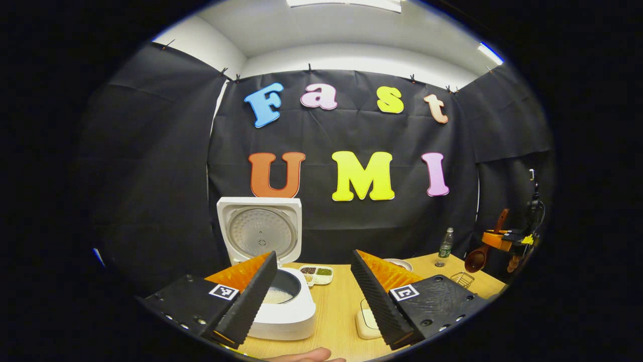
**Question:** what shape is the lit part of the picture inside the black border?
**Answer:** roughly round

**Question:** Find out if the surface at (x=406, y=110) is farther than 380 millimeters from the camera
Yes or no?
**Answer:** Yes.

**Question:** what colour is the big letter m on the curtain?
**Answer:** yellow

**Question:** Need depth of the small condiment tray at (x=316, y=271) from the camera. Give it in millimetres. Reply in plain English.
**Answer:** From the lens, the small condiment tray at (x=316, y=271) is about 627 millimeters away.

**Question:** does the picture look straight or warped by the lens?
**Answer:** warped, like a fisheye

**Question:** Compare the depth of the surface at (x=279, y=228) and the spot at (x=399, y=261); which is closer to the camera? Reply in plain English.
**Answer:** Comparing the surface at (x=279, y=228) and the spot at (x=399, y=261), the smaller distance from the camera belongs to the surface at (x=279, y=228).

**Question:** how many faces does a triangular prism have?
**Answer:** five

